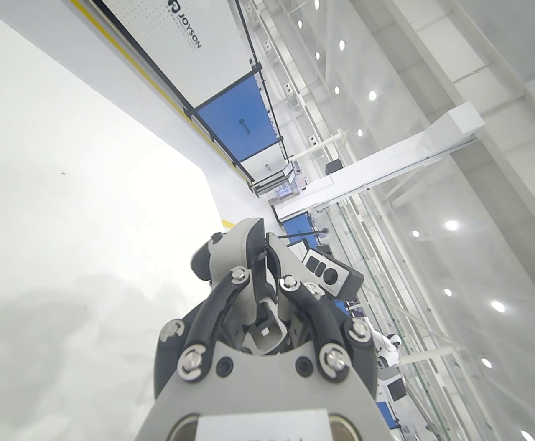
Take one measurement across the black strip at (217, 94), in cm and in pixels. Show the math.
Physical size ≈ 99.4 cm
Opposite edges: (188, 115), (261, 65)
Size in pixels = sqrt((261 - 188)^2 + (115 - 65)^2) = 88 px
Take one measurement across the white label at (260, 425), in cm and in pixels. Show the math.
Physical size ≈ 3.3 cm
Opposite edges: (197, 425), (329, 425)
Size in pixels = 329 - 197 = 132 px
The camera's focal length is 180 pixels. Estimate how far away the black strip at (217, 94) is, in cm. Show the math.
Distance = focal length * physical size / size in pixels = 180 * 99.4 / 88 = 203.3 cm
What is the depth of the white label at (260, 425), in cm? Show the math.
Distance = focal length * physical size / size in pixels = 180 * 3.3 / 132 = 4.5 cm
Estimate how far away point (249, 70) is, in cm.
200.7
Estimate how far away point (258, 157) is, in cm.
336.9
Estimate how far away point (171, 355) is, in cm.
6.4
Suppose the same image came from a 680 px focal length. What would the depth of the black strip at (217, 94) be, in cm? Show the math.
Distance = focal length * physical size / size in pixels = 680 * 99.4 / 88 = 768.1 cm
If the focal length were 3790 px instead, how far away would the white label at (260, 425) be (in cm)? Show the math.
Distance = focal length * physical size / size in pixels = 3790 * 3.3 / 132 = 94.8 cm
